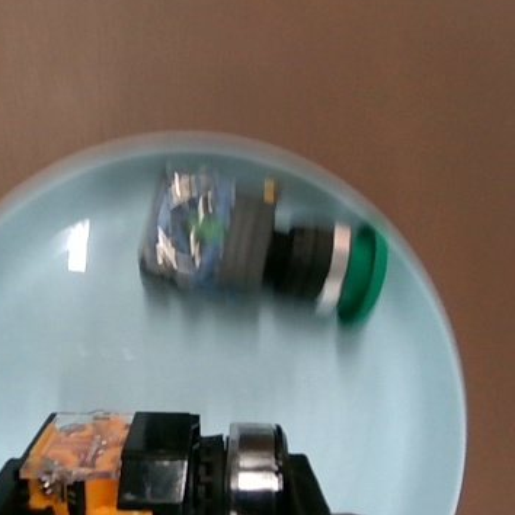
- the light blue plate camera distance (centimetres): 19.5
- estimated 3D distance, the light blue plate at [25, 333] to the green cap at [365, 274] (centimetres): 11.7
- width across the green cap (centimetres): 1.2
